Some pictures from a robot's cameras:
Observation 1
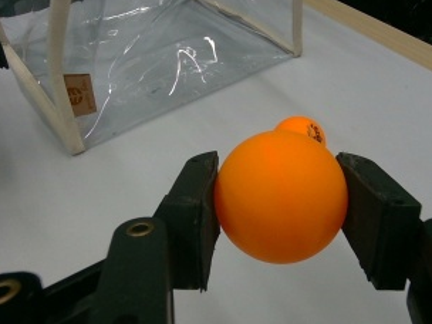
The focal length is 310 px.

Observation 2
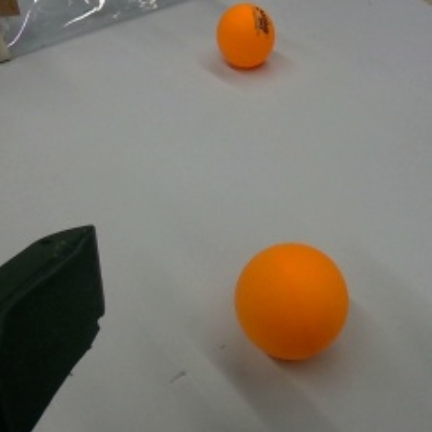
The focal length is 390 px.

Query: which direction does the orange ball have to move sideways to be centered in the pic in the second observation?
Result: left
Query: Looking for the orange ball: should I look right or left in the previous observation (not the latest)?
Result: right
